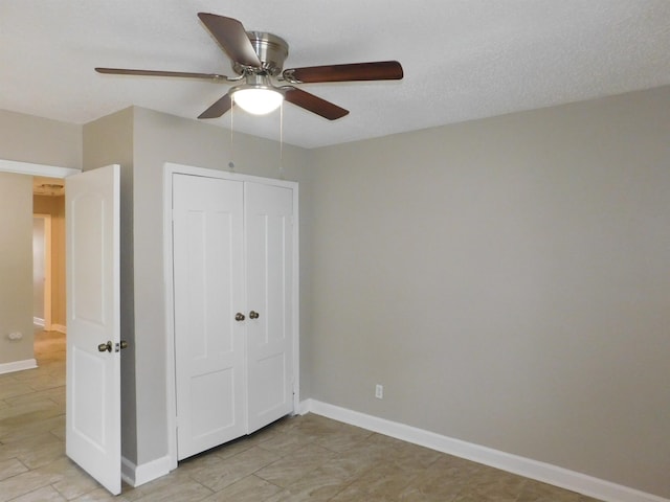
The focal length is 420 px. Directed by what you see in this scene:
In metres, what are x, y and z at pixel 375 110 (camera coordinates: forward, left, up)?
(2.87, -0.27, 0.95)

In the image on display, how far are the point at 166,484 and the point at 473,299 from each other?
8.09 feet

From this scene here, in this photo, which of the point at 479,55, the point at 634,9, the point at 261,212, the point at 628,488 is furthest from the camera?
the point at 261,212

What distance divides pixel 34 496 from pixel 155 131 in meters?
2.46

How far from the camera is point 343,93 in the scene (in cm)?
252

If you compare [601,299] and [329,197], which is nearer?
[601,299]

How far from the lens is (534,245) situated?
290 cm

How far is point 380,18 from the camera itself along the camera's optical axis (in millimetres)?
1682

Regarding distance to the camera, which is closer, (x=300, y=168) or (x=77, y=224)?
(x=77, y=224)

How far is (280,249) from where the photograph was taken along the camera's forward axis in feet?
12.4

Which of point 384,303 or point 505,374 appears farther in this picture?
point 384,303

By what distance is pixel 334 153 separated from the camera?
389 centimetres

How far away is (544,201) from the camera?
2.86 meters

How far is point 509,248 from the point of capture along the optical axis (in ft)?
9.82

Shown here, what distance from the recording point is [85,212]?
293cm

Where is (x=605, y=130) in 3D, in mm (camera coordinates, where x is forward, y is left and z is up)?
(2648, -1695, 757)

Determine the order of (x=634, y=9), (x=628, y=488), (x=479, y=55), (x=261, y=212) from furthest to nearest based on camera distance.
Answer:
(x=261, y=212), (x=628, y=488), (x=479, y=55), (x=634, y=9)

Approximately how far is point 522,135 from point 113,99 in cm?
271

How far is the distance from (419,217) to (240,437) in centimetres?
231

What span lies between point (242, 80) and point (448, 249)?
203 cm

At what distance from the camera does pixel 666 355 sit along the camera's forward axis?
2479mm

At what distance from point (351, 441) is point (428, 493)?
84cm

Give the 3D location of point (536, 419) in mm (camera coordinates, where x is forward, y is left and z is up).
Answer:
(2883, -1374, -1153)
